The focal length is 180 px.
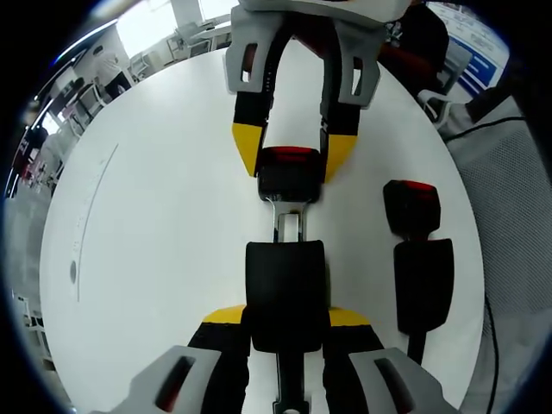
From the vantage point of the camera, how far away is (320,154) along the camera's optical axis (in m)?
0.133

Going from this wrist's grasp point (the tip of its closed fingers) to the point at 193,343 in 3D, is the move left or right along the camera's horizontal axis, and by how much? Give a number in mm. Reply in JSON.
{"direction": "left", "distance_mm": 43}

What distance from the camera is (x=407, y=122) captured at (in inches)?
7.53

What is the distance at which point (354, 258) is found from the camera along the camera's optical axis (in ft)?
0.442

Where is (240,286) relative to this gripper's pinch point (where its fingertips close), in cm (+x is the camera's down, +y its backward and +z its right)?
(-0.7, -1.5, -3.8)

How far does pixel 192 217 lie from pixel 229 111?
0.494 ft

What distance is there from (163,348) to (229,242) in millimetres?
126

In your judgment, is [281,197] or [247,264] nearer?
[247,264]

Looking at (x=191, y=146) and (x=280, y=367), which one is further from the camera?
(x=191, y=146)

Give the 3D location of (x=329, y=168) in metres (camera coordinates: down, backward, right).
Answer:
(-0.038, -0.131, 0.033)

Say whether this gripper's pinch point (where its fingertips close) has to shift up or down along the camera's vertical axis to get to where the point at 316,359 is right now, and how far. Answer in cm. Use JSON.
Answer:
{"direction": "down", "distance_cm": 4.7}

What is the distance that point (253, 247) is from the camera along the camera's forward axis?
0.367ft

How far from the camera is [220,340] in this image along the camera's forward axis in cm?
6.3

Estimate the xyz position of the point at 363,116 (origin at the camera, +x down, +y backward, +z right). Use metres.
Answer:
(-0.131, -0.192, 0.100)

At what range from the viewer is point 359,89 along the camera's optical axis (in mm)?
90

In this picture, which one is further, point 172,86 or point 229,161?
point 172,86

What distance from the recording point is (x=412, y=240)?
0.123 m

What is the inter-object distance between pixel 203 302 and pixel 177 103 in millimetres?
315

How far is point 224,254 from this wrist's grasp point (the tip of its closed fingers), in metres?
0.066

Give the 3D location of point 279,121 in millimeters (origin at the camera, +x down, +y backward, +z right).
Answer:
(-114, -190, -7)

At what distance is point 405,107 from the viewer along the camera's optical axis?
206 millimetres

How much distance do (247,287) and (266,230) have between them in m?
0.053

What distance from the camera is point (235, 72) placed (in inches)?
3.14

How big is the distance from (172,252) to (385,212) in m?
0.195

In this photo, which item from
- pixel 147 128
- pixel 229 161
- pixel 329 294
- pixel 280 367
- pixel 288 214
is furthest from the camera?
pixel 147 128

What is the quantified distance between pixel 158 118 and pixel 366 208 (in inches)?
13.42

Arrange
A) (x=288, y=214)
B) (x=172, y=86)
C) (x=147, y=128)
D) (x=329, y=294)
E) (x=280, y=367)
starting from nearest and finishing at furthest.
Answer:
1. (x=280, y=367)
2. (x=329, y=294)
3. (x=288, y=214)
4. (x=147, y=128)
5. (x=172, y=86)
